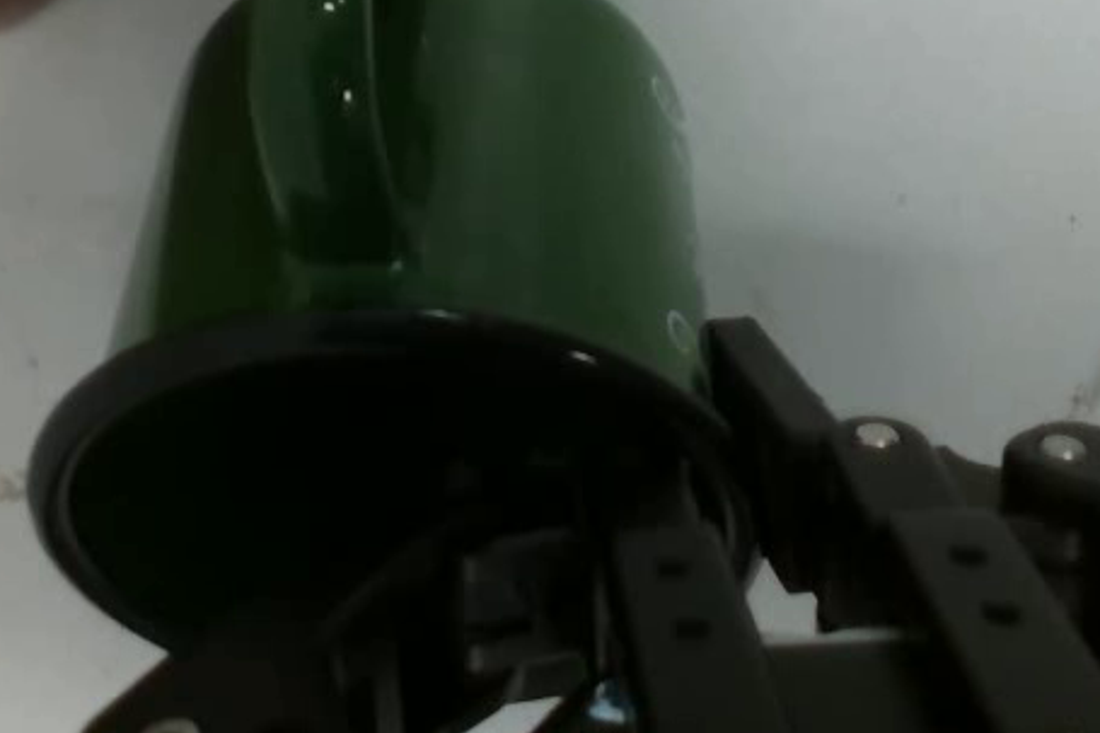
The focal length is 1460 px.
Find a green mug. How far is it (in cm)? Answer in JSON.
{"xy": [424, 214], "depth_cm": 15.2}
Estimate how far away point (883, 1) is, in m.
0.234
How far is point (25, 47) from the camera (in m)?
0.259
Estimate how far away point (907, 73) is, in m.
0.237
